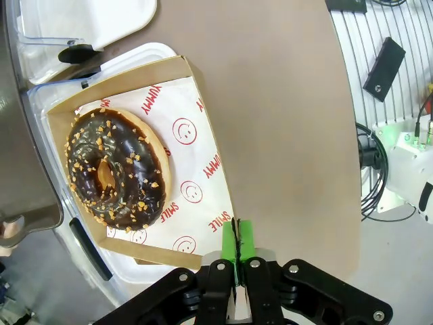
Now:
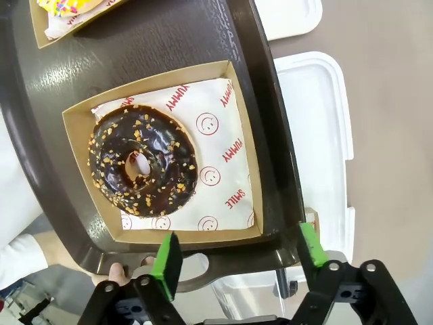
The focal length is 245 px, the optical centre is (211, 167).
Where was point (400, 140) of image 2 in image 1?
[292, 118]
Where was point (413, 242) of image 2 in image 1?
[346, 244]
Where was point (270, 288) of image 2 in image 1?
hidden
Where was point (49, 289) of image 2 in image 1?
[29, 304]
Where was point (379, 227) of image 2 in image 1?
[287, 226]
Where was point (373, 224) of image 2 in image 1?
[276, 222]
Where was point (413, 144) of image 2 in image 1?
[313, 122]
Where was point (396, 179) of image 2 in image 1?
[296, 166]
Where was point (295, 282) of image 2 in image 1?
hidden
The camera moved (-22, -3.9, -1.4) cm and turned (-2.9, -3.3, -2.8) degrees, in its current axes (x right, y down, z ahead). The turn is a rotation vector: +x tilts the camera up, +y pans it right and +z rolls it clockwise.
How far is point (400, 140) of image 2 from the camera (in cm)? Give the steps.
Same point in image 1: (292, 118)
Lens distortion: too large to triangulate
Depth by eye ≈ 38.7 cm
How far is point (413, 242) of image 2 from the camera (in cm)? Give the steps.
Same point in image 1: (346, 244)
Lens distortion: too large to triangulate
Depth by eye ≈ 47.3 cm
